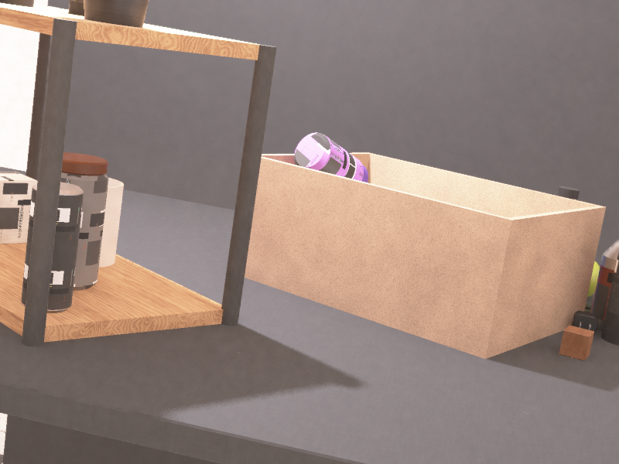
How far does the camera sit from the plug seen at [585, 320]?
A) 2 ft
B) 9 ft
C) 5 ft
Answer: C) 5 ft
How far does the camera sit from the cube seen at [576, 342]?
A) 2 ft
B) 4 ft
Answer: B) 4 ft
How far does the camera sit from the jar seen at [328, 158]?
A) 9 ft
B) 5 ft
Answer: B) 5 ft
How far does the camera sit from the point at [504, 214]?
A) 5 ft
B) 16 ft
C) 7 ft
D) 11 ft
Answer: A) 5 ft
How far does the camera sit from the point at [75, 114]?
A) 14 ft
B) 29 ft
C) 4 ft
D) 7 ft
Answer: D) 7 ft
